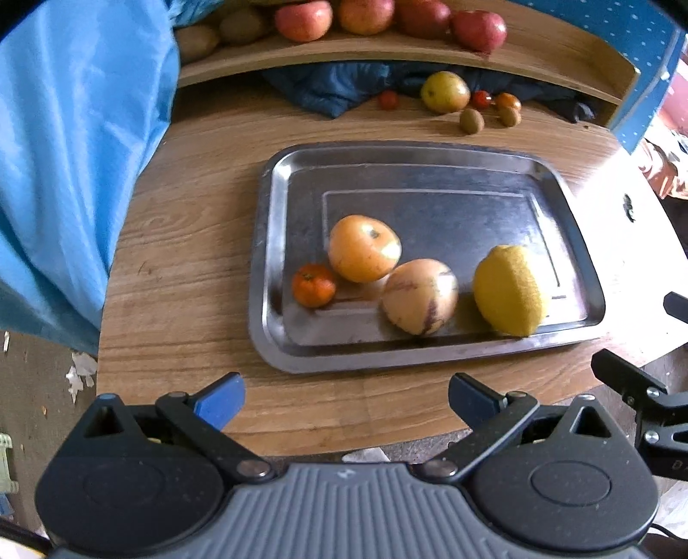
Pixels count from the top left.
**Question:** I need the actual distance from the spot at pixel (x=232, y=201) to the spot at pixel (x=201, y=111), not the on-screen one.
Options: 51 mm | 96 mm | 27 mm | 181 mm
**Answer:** 181 mm

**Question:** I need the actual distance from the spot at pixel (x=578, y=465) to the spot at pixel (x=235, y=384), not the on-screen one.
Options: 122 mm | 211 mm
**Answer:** 122 mm

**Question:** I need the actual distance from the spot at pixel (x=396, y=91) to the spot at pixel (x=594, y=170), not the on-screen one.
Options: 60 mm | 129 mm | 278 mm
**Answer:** 278 mm

